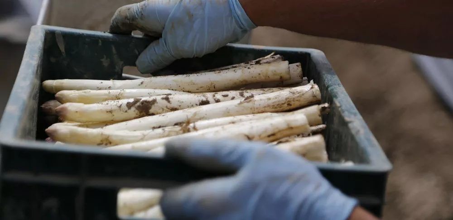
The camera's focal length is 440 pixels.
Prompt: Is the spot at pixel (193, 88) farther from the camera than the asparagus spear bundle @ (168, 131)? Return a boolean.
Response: True

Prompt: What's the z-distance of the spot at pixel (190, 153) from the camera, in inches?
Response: 12.0 inches

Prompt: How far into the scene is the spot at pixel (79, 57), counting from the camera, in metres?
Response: 0.529 metres

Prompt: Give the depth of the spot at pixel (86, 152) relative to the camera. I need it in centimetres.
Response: 31.1 centimetres

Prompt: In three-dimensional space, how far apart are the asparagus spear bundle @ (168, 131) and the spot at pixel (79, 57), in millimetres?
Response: 188 millimetres

